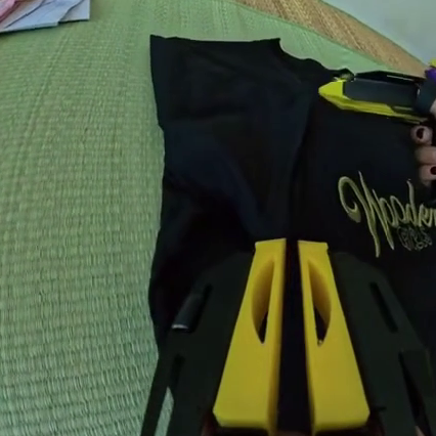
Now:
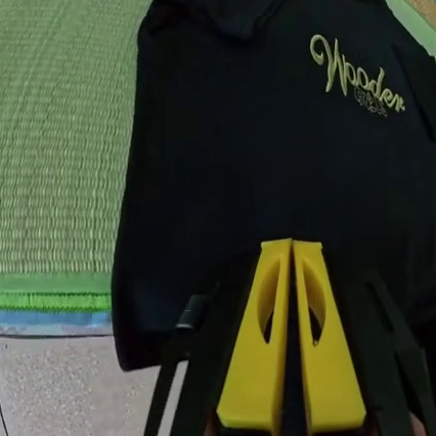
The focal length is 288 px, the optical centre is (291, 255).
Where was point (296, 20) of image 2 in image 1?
[312, 168]
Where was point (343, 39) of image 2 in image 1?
[364, 166]
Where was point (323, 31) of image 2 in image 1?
[346, 168]
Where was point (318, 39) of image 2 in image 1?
[345, 183]
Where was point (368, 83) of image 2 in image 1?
[405, 211]
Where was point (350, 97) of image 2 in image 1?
[397, 247]
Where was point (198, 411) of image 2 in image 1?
on the gripper
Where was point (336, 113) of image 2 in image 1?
[392, 280]
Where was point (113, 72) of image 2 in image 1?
[128, 385]
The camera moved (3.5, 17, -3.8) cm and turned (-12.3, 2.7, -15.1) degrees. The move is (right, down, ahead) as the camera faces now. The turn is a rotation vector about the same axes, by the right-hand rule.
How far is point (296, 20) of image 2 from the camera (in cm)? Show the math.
Same point in image 1: (312, 168)
Lens distortion: too large to triangulate
Depth ≈ 31.6 cm
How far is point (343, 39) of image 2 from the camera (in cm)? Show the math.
Same point in image 1: (364, 166)
Lens distortion: too large to triangulate
Depth ≈ 37.2 cm
